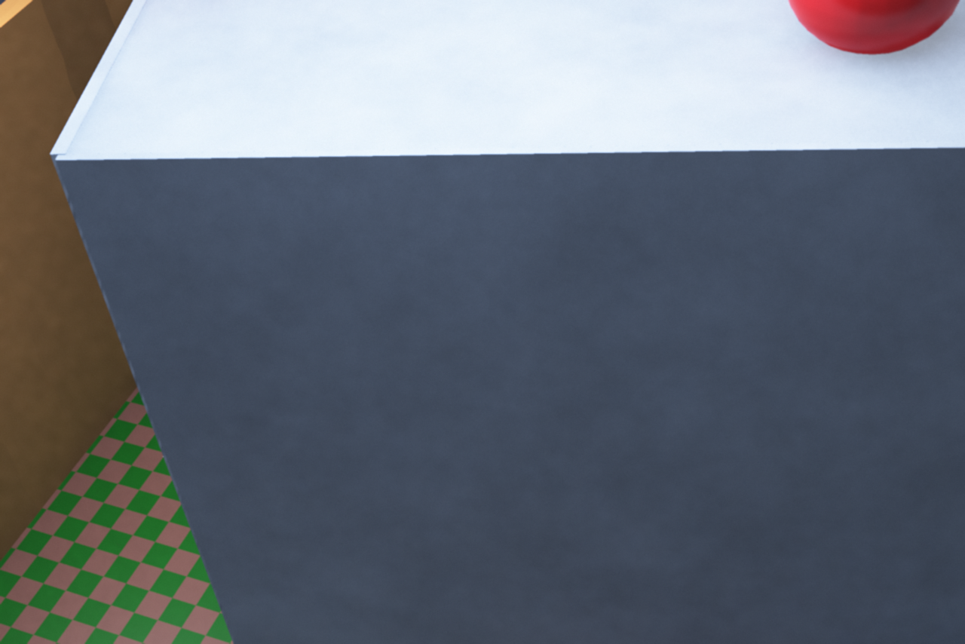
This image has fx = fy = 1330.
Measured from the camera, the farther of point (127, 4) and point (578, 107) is point (127, 4).
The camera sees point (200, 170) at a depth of 549 mm.
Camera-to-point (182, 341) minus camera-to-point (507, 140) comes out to 84 mm.
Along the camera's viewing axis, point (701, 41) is 578 mm out.
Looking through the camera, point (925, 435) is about 619 mm away.
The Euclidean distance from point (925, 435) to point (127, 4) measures 736 mm.
